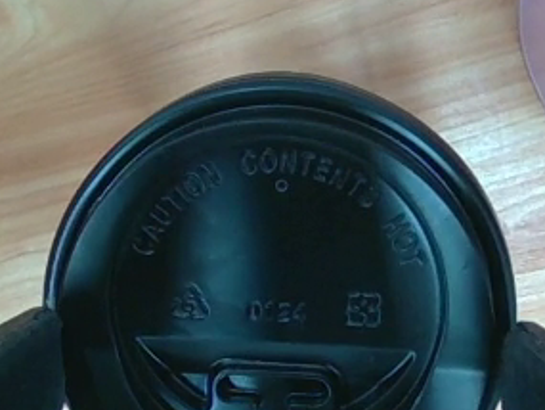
How far away from the viewer does pixel x=92, y=273 sit? Pixel x=92, y=273 sits 14.2 cm from the camera.
does the camera sit more than 20 cm from pixel x=540, y=205
Yes or no? yes
What's the camera's distance to the lidded cup located at x=282, y=282? The lidded cup located at x=282, y=282 sits 13.8 cm from the camera.
